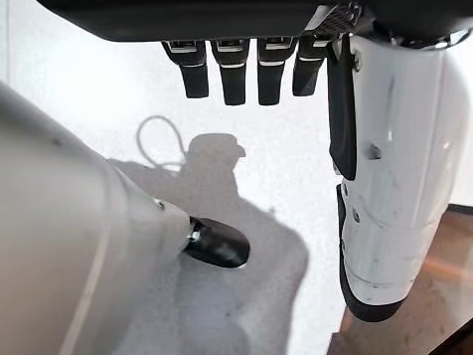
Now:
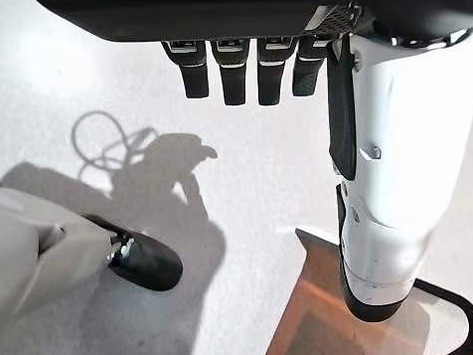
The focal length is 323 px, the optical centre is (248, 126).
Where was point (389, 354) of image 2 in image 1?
[468, 295]
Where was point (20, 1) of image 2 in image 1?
[55, 33]
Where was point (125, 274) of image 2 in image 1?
[200, 256]
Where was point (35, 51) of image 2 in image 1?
[78, 74]
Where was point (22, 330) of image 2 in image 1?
[124, 317]
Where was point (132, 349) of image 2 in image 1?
[221, 321]
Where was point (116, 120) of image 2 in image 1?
[162, 122]
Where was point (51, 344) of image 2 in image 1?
[151, 326]
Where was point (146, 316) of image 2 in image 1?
[227, 291]
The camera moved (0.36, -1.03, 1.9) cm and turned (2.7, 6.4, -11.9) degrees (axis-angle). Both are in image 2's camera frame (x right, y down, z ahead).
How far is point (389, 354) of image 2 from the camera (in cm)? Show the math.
Same point in image 1: (468, 295)
Lens distortion: small
Corrected for the turn = (468, 295) rotated by (-2.7, -6.4, 11.9) degrees = (386, 341)
Parallax in y = 341 − 354 = -13 px
Pixels from centre = 341 − 126 = 215 px
Depth = (focal length × move down − pixels from centre × move ahead) / parallax = (323 × (-1.03) − 215 × 1.9) / (-13) = (-332.69 − 408.5) / (-13) = -741.19 / (-13) = 57.0 cm
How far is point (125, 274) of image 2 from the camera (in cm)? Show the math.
Same point in image 1: (200, 256)
Lens distortion: small
Corrected for the turn = (200, 256) rotated by (-2.7, -6.4, 11.9) degrees = (132, 261)
Parallax in y = 261 − 274 = -13 px
Pixels from centre = 261 − 126 = 135 px
Depth = (focal length × move down − pixels from centre × move ahead) / parallax = (323 × (-1.03) − 135 × 1.9) / (-13) = (-332.69 − 256.5) / (-13) = -589.19 / (-13) = 45.3 cm
